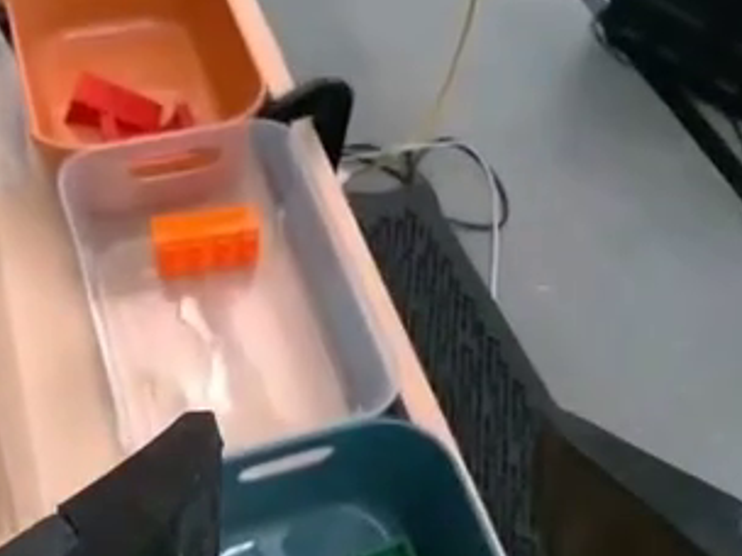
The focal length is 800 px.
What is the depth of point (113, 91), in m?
0.555
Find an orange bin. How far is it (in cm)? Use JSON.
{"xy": [211, 18], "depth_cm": 56.6}
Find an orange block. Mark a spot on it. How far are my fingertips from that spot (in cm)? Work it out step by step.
Where the fingertips would meet: pixel (368, 449), depth ≈ 10.9 cm
Orange block: pixel (206, 240), depth ≈ 48.1 cm
Forward = object depth − fingertip depth = 48.1 − 10.9 = 37.2 cm
Right of the fingertips ≈ -6.2 cm
Down from the fingertips ≈ -6.3 cm
Straight-line distance = √(forward² + right² + down²) = √(37.2² + (-6.2)² + (-6.3)²) = 38.2 cm
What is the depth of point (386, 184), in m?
1.705
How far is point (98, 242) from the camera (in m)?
0.501
